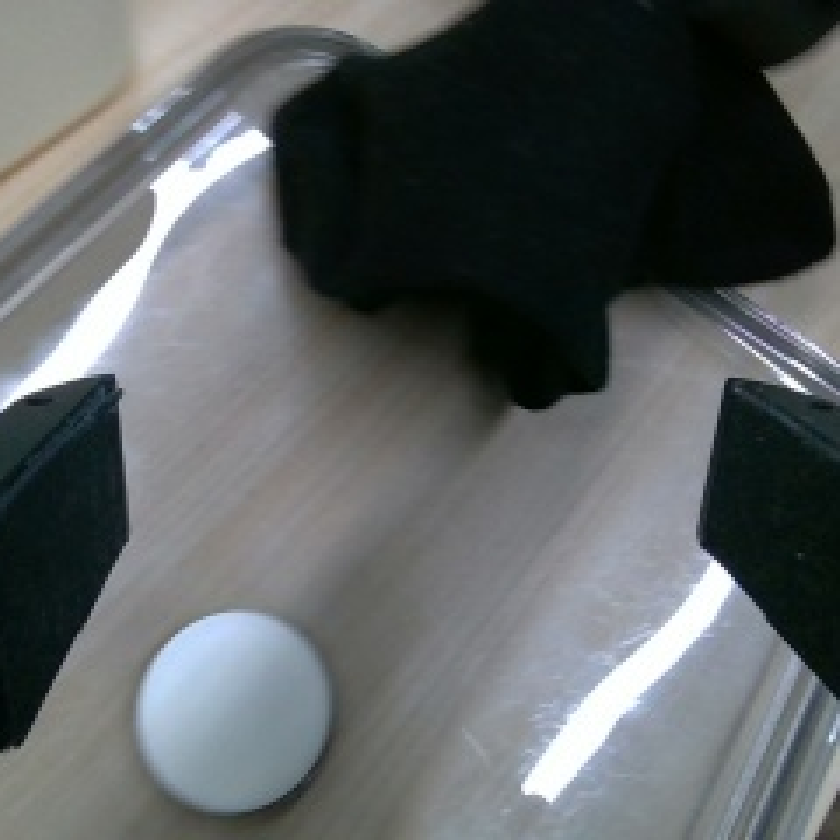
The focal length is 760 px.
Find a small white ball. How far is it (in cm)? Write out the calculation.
Pixel: (236, 712)
Edges: (134, 712), (334, 712)
Size in the image = 334 − 134 = 200 px
Real size ≈ 3.7 cm
Distance from the camera = focal length × real size / size in the image = 760 × 3.7 / 200 = 14.1 cm
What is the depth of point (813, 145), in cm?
22.4
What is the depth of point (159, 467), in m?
0.161
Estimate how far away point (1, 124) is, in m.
0.164
